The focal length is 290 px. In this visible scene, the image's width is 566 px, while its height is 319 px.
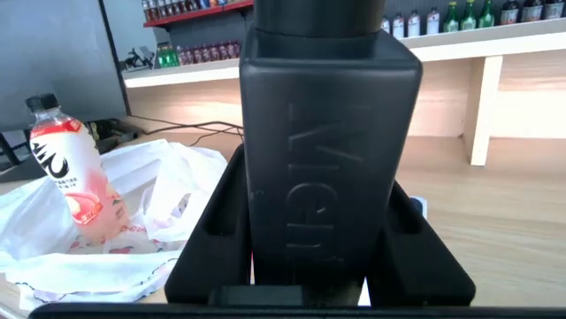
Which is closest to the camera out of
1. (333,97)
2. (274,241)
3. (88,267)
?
(333,97)

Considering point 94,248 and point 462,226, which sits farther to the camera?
point 94,248

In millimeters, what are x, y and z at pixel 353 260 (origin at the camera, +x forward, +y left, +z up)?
(82, -21, -29)

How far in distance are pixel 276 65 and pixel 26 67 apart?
0.910 metres

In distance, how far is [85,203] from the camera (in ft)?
1.287

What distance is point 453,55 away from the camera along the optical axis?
15.38 inches

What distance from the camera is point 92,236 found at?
41.0cm

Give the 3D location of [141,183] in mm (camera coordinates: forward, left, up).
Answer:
(513, 245, -44)

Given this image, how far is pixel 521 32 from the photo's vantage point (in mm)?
384

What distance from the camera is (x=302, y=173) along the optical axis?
66mm

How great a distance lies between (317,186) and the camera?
68 millimetres

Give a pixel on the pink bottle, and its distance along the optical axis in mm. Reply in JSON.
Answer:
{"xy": [75, 173], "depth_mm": 374}

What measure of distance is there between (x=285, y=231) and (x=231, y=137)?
24.33 inches

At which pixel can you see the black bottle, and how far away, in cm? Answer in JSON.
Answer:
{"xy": [323, 159], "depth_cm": 6.4}

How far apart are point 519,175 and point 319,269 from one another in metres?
0.429

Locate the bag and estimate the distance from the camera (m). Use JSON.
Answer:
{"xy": [168, 213], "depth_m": 0.407}

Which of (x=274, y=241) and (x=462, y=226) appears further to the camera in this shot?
(x=462, y=226)

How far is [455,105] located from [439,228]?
25.9 cm

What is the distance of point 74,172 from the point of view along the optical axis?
1.224 feet

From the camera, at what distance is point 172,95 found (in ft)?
2.453
